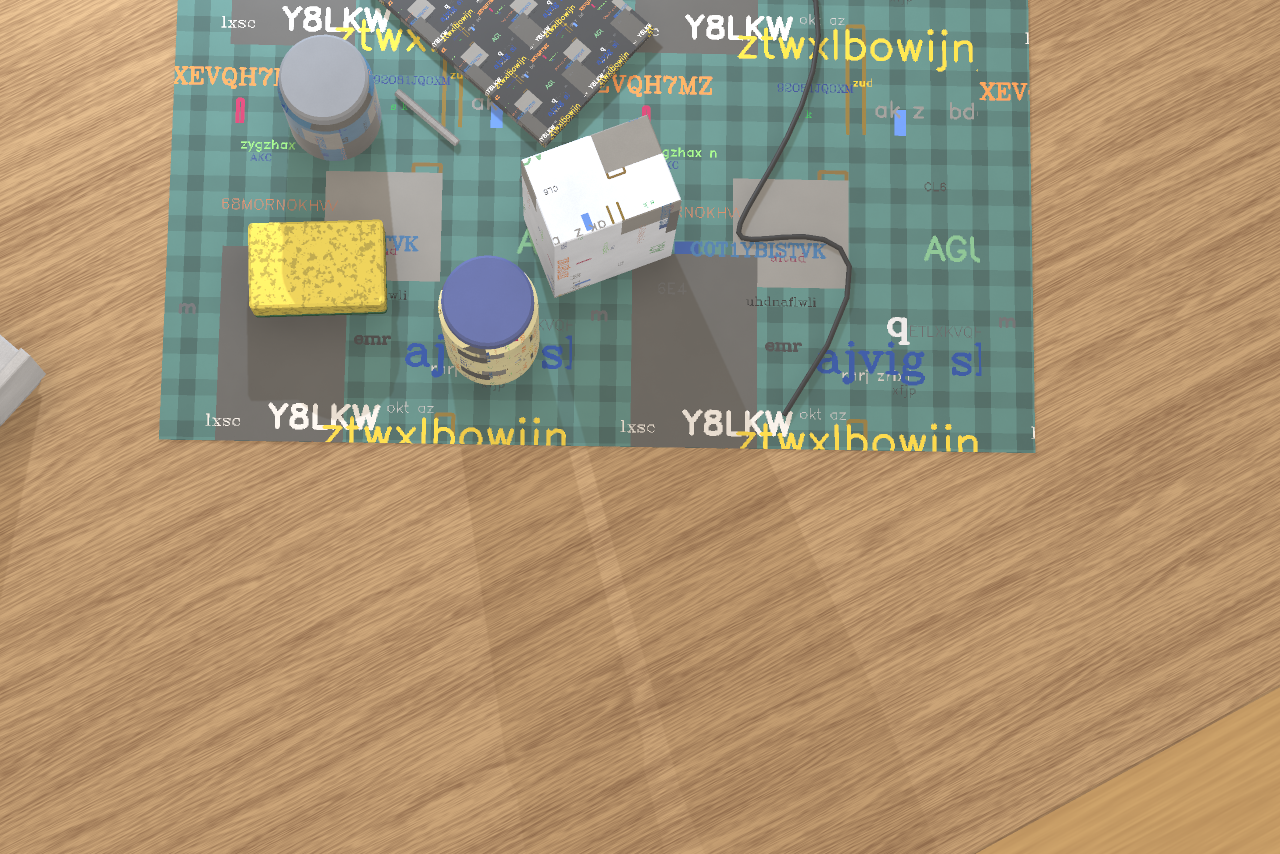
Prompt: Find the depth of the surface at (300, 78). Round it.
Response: 1.8 metres

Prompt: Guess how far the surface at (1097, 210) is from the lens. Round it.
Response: 1.9 metres

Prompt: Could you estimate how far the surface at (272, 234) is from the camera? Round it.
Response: 1.8 metres

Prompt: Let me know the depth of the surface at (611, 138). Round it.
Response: 1.7 metres

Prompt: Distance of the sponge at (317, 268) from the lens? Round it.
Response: 1.8 metres

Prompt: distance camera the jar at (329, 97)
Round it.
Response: 1.8 metres

